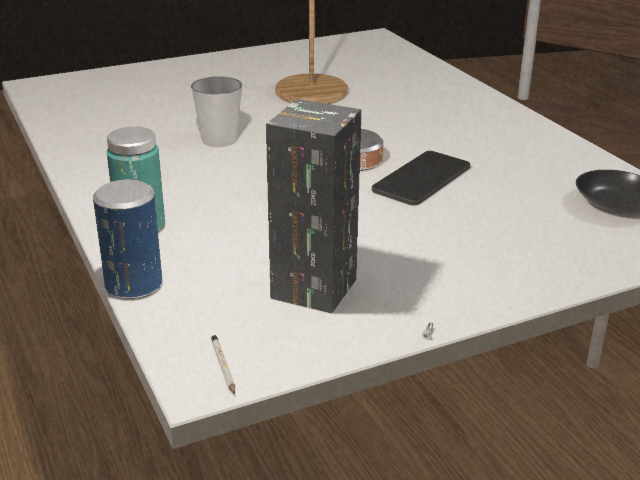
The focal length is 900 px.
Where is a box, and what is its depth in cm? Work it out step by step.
Pixel: (313, 203)
Opposite edges: (308, 307), (314, 102)
Size in pixels = sqrt((314 - 308)**2 + (307 - 102)**2) = 205 px
True size ~ 22.6 cm
Distance = focal length * true size / size in pixels = 900 * 22.6 / 205 = 99.2 cm
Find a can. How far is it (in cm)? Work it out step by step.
Pixel: (128, 238)
Opposite edges: (122, 180), (133, 298)
Size in pixels = sqrt((133 - 122)**2 + (298 - 180)**2) = 119 px
True size ~ 13.3 cm
Distance = focal length * true size / size in pixels = 900 * 13.3 / 119 = 100.6 cm
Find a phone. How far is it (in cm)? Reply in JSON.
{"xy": [421, 177], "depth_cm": 127.1}
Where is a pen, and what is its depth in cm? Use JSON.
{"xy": [223, 363], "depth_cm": 90.3}
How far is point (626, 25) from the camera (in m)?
2.106
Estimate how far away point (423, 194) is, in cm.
122.6
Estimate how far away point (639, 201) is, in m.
1.219
